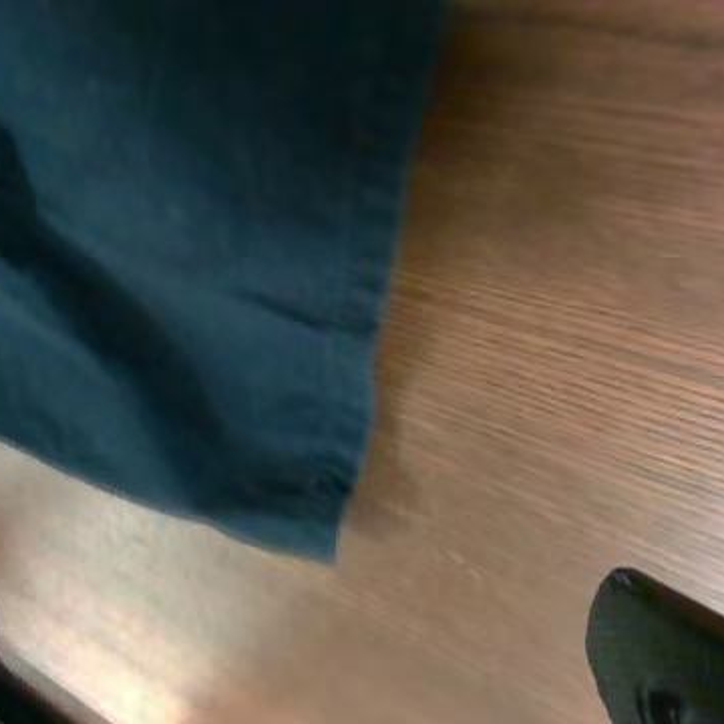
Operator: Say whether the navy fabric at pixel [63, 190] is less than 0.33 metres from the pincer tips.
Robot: yep
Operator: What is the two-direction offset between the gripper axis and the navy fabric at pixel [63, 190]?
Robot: left 0.071 metres, then up 0.035 metres
